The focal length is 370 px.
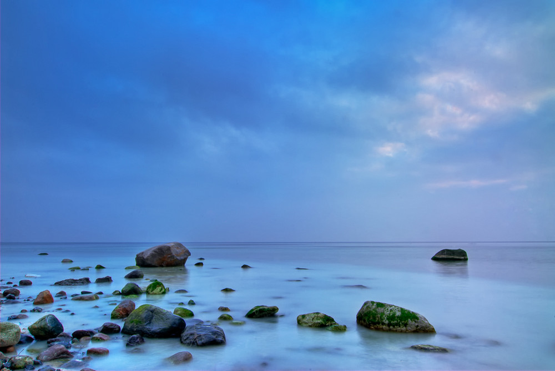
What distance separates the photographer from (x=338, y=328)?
721cm

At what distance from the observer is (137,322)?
6.60 m

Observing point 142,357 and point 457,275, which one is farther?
point 457,275

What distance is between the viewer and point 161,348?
585cm

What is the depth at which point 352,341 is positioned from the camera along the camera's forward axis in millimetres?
6461

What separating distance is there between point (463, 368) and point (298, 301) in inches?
240

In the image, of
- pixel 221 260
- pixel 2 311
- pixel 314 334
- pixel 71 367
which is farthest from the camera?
pixel 221 260

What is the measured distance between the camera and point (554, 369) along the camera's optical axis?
17.7 feet

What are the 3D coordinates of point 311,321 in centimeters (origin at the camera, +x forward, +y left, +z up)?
(753, -70, -279)

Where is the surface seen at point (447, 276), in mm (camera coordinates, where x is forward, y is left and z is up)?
(18875, -8785, -4715)

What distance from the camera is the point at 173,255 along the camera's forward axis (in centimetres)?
2412

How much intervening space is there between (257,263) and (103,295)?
19.4 metres

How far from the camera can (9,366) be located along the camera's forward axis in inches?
185

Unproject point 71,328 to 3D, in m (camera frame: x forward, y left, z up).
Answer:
(7.13, 4.01, -2.79)

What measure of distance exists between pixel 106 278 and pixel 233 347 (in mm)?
12502

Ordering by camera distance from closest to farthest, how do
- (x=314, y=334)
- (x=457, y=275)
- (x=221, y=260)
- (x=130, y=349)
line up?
1. (x=130, y=349)
2. (x=314, y=334)
3. (x=457, y=275)
4. (x=221, y=260)

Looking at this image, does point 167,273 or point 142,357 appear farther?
point 167,273

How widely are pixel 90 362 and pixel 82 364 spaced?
0.11m

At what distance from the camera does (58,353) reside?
5262mm

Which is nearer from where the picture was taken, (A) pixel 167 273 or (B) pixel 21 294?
(B) pixel 21 294

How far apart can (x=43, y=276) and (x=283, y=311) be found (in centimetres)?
1533

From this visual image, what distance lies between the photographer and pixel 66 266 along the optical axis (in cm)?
2628

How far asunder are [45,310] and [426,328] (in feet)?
29.1
